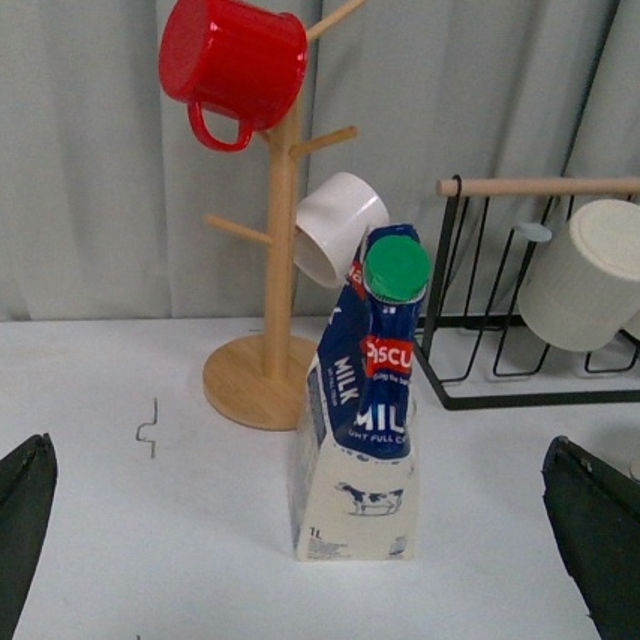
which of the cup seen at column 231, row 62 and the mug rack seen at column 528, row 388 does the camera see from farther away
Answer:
the mug rack
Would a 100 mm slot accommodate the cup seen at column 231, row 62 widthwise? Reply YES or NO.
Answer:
YES
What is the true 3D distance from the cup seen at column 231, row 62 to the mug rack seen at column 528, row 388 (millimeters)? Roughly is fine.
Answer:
382 mm
